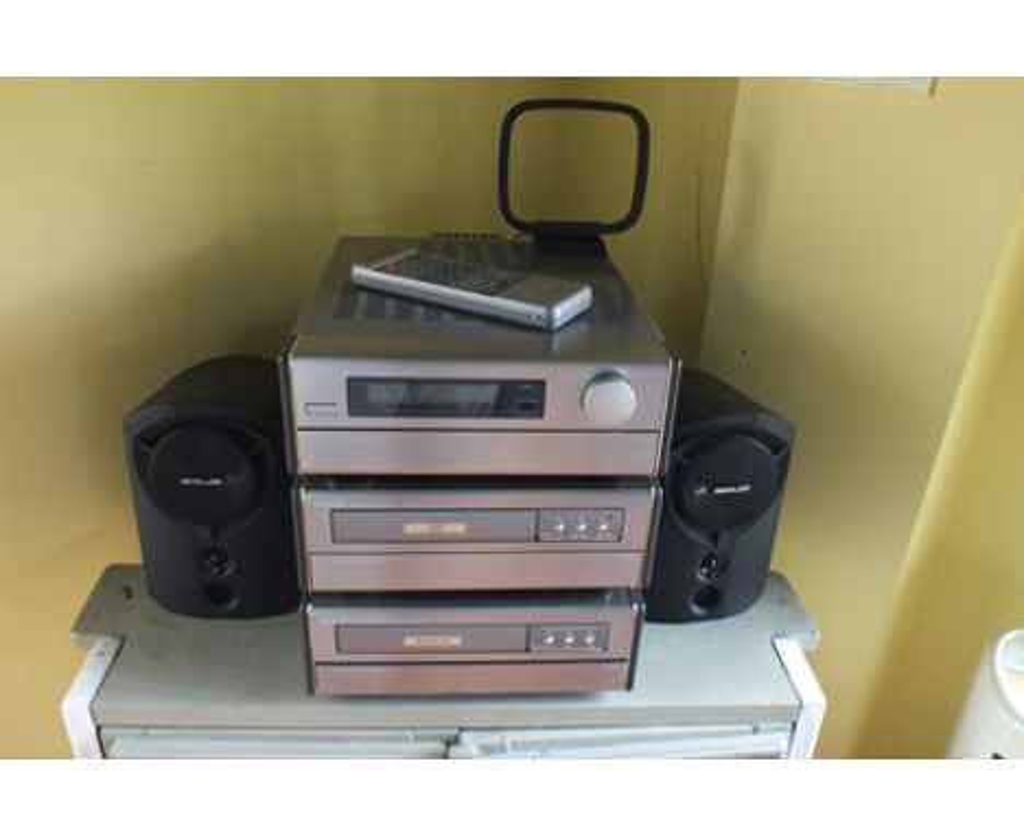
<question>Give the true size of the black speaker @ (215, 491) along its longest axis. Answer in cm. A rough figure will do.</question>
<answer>At full length, the black speaker @ (215, 491) measures close to 20 centimetres.</answer>
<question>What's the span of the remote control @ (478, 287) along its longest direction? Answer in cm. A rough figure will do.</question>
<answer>The actual length of the remote control @ (478, 287) is close to 17 centimetres.</answer>
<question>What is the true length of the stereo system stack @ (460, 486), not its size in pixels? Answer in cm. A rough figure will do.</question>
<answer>The overall length of the stereo system stack @ (460, 486) works out to 47 centimetres.</answer>
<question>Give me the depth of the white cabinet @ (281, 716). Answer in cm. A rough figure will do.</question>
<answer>From the lens, the white cabinet @ (281, 716) is about 91 centimetres away.</answer>
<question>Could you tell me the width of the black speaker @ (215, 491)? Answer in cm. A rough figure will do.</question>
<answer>Edge to edge, the black speaker @ (215, 491) spans 12 centimetres.</answer>
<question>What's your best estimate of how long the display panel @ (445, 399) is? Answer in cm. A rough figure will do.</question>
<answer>In real life, the display panel @ (445, 399) is about 13 centimetres long.</answer>
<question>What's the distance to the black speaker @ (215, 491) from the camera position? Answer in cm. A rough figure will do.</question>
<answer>Looking through the camera, the black speaker @ (215, 491) is about 91 centimetres away.</answer>
